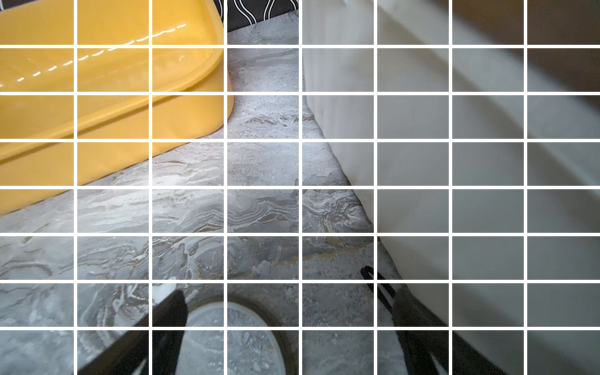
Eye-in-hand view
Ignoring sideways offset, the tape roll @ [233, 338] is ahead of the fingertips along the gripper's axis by 20 mm.
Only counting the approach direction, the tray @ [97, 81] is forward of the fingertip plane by 235 mm.
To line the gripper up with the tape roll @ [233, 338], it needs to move 40 mm to the left.
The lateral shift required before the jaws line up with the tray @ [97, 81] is 255 mm to the left.
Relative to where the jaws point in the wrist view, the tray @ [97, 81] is 77 mm up.
